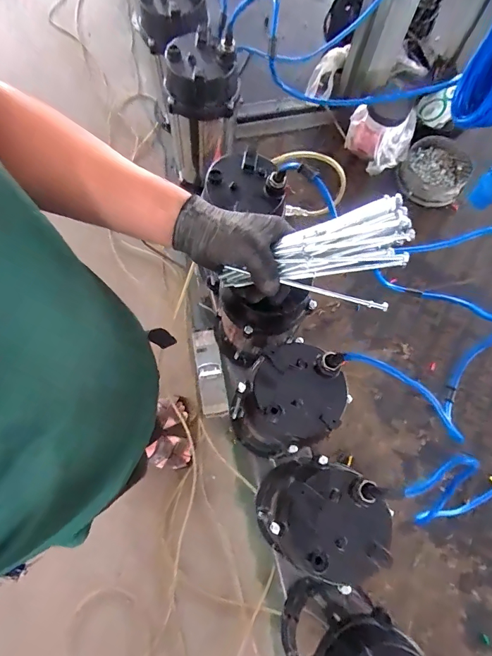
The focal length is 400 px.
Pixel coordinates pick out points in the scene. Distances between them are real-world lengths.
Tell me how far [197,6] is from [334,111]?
364mm

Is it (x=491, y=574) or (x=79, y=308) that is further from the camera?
(x=491, y=574)

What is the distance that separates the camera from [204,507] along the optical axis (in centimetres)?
134.2

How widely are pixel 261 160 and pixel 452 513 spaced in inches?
23.87

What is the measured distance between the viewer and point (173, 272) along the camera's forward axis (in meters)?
1.603

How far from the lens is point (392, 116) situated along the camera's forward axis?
79.0 centimetres

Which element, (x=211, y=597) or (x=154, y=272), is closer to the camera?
(x=211, y=597)

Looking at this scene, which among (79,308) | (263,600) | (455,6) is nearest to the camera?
(79,308)

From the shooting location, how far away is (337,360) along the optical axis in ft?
1.488

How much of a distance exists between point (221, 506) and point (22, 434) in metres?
1.162

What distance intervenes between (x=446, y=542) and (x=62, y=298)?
68.5 cm

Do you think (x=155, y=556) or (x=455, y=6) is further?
(x=155, y=556)

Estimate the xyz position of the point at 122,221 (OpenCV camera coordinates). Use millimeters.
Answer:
(-136, -117, 438)

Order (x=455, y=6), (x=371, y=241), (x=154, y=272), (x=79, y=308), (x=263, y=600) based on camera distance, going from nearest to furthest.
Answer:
(x=79, y=308) < (x=371, y=241) < (x=455, y=6) < (x=263, y=600) < (x=154, y=272)

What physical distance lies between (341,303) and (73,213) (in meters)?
0.501

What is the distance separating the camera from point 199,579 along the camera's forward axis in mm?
1302

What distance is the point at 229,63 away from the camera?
61.7 centimetres

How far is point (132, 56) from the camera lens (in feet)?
6.505

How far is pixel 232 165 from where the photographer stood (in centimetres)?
54.4

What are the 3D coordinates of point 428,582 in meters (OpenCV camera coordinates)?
(0.289, 0.403, 0.632)

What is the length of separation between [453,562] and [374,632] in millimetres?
290

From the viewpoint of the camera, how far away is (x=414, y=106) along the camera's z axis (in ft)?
2.610

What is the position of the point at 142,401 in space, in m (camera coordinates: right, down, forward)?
(-0.111, 0.079, 0.427)
